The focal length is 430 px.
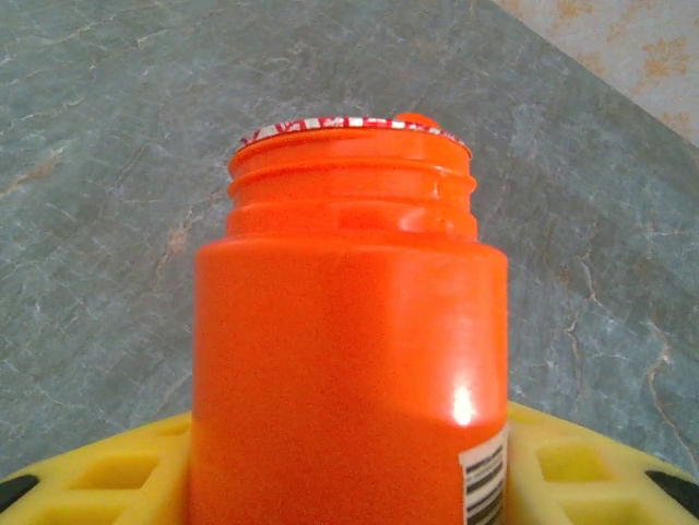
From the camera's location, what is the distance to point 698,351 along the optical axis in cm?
33.1

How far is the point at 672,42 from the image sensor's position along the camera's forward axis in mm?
532

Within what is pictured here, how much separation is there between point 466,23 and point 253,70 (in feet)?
1.020

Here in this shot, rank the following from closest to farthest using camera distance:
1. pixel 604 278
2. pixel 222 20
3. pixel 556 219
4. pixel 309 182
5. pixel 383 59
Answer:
pixel 309 182 < pixel 604 278 < pixel 556 219 < pixel 222 20 < pixel 383 59

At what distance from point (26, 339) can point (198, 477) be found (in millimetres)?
210

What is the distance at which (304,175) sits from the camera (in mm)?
60

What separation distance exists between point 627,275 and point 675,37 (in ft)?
1.239

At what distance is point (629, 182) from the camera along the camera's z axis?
0.435 meters

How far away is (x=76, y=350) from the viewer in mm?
221

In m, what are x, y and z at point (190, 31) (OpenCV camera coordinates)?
(-0.140, -0.211, 0.388)

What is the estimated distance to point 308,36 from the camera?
0.430 m

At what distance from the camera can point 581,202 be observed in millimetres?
395

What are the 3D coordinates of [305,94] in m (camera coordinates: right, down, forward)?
(-0.034, -0.149, 0.379)

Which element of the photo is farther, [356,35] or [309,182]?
[356,35]

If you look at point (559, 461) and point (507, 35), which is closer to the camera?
point (559, 461)

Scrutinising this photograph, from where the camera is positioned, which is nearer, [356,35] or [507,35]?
[356,35]

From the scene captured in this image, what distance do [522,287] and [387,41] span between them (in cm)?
30.8

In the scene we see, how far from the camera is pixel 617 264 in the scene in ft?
1.187

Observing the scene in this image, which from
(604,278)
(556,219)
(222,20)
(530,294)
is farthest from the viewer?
(222,20)

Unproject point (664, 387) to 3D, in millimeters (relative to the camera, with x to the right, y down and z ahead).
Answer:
(228, 88, 303)

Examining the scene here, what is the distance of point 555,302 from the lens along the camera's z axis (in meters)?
0.321

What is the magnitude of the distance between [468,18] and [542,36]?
0.517 ft

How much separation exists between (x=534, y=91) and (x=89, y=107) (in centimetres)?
44.8
